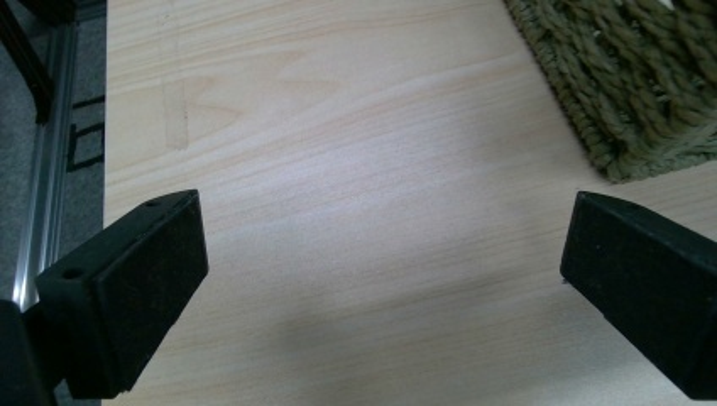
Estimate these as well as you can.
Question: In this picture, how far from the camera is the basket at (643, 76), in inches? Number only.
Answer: 3.8

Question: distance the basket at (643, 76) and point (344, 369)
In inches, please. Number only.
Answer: 4.7

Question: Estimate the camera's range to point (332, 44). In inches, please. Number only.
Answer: 6.2

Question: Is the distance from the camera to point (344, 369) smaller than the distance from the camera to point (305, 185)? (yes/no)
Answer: yes

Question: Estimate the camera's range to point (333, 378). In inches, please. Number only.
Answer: 4.5

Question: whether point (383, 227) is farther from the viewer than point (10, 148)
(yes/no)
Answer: no

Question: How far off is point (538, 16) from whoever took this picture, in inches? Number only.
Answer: 5.2

